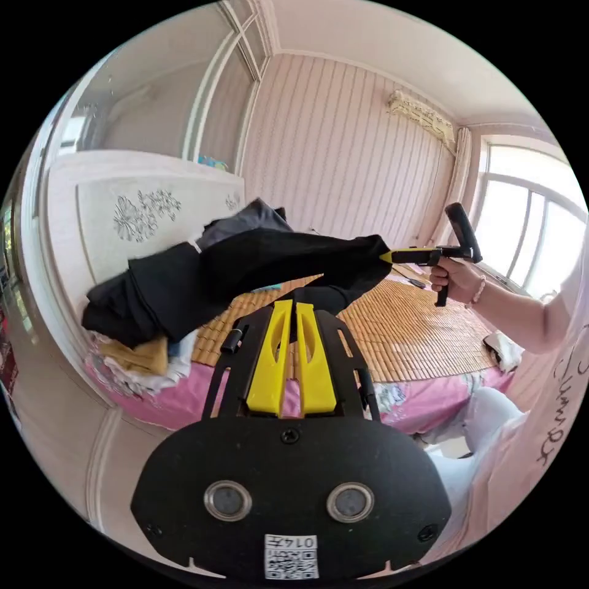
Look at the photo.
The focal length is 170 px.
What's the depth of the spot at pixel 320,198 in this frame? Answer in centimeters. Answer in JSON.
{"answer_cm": 207}

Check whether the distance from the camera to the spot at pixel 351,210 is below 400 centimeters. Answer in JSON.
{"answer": true}

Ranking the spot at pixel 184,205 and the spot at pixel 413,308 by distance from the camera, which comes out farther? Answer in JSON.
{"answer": "spot at pixel 413,308"}

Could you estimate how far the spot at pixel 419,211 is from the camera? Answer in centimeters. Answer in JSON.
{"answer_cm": 209}

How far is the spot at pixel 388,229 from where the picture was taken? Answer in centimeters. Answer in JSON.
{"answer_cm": 228}

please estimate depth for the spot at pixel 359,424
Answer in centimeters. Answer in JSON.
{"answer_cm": 5}

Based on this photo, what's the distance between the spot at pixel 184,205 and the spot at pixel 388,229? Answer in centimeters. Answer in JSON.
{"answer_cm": 256}

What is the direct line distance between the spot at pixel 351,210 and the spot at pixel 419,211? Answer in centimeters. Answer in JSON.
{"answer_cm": 118}

